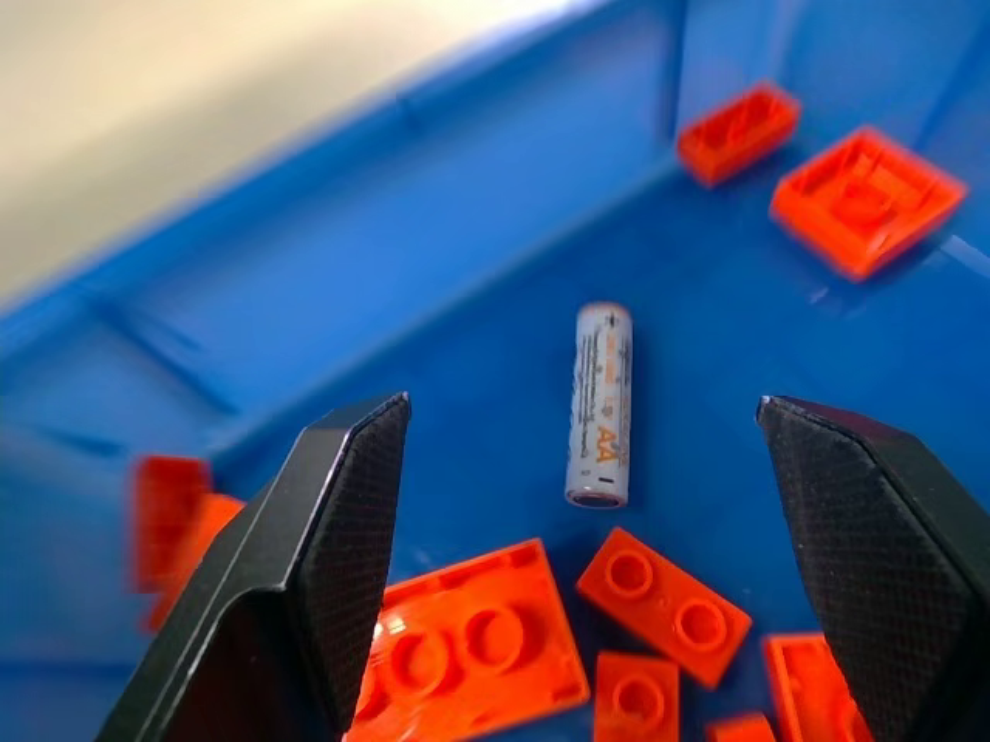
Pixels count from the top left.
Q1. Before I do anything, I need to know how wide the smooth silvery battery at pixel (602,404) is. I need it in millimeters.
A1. 14

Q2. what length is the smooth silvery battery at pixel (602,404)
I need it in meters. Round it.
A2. 0.05

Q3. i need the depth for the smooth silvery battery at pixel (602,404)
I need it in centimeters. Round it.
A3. 15

